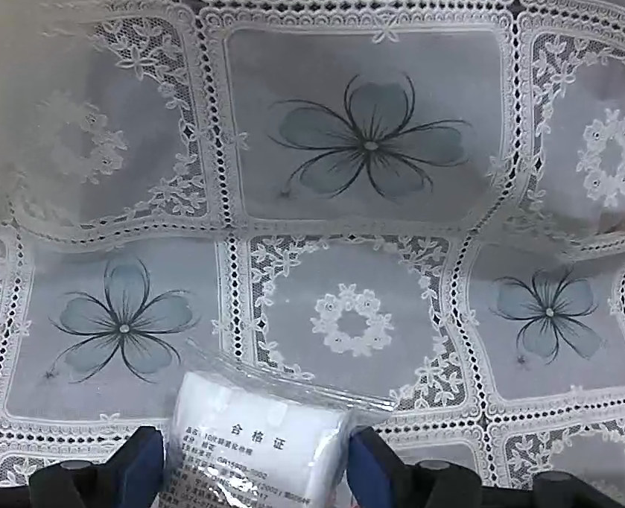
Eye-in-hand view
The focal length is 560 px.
In the real scene, point (183,184) and point (105,406) are separated by 108 millimeters, point to point.
The 3D distance between point (140,50) and point (113,430) comes to 163 millimeters.
Point (113,430) is at a depth of 231 millimeters.
The distance of point (266,33) from point (56,227) is about 152 millimeters.
The image puts point (183,184) at a depth of 239 millimeters.
The depth of point (140,50) is 180 millimeters.
